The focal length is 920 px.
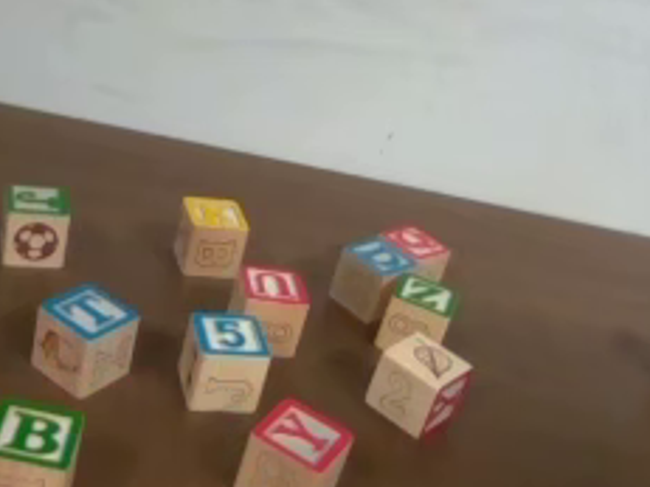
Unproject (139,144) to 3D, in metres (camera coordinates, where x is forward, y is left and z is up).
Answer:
(0.598, 0.124, 0.065)

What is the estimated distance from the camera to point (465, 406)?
439 mm

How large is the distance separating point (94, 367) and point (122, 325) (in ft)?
0.067

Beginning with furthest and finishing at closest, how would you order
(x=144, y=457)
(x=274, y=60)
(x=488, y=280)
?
(x=274, y=60) > (x=488, y=280) > (x=144, y=457)

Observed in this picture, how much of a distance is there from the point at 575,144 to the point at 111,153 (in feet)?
1.035

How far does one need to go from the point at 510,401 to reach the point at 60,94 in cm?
35.2

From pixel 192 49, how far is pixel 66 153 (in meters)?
0.109

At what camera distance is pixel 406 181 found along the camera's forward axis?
25.67 inches

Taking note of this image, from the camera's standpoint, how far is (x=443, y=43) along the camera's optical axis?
0.607 meters

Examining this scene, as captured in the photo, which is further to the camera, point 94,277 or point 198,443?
point 94,277

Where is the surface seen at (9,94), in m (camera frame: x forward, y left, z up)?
(0.597, 0.212, 0.100)

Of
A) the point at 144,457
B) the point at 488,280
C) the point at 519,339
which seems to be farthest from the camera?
the point at 488,280

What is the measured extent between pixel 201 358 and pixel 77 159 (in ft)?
0.759

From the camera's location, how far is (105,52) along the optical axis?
0.590 m

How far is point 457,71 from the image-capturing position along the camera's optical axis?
0.618 metres

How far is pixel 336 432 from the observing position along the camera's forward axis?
1.132 ft

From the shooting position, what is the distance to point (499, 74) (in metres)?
0.620

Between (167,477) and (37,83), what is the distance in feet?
1.137

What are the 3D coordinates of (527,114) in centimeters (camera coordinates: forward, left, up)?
(63.6, -13.4, 8.7)

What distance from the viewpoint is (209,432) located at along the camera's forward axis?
1.215ft

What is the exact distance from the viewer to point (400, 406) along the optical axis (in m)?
0.404

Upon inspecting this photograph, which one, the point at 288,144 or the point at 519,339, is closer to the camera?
the point at 519,339
